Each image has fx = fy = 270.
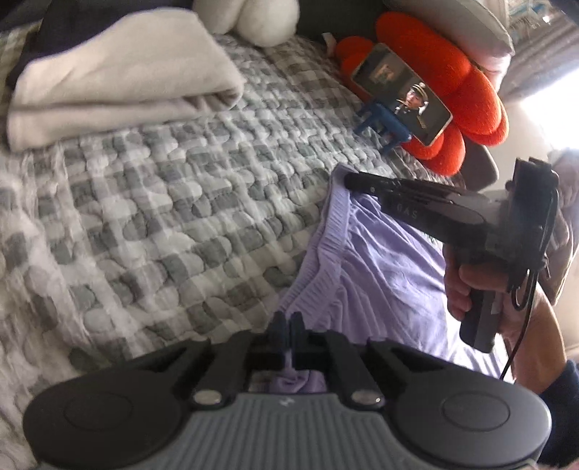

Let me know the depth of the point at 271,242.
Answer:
roughly 20.1 centimetres
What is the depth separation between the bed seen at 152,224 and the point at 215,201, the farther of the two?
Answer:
roughly 3.3 centimetres
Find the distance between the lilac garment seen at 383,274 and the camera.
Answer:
roughly 23.0 centimetres
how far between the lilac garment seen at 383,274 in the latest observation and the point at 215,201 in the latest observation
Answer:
roughly 15.5 centimetres
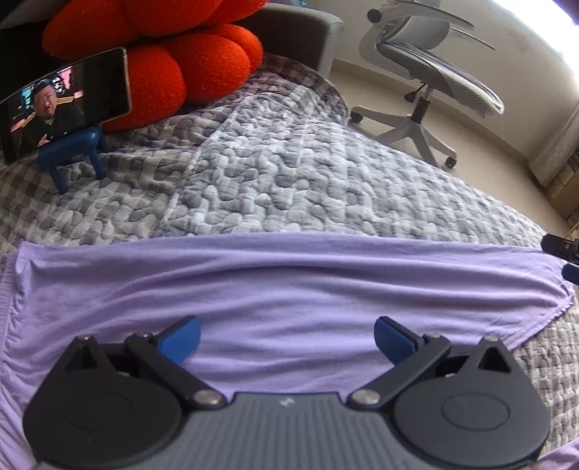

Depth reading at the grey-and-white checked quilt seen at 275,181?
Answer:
roughly 23.1 centimetres
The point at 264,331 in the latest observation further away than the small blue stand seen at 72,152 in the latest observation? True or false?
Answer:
false
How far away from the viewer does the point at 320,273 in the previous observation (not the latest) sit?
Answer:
roughly 19.9 centimetres
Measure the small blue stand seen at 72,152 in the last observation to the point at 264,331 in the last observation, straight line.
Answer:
roughly 24.8 centimetres
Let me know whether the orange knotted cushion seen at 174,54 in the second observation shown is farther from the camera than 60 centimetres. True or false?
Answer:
false
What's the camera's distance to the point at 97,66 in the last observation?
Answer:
roughly 16.6 centimetres
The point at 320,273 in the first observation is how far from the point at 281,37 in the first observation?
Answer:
roughly 34.7 centimetres
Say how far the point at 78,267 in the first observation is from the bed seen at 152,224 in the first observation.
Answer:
roughly 5.5 centimetres
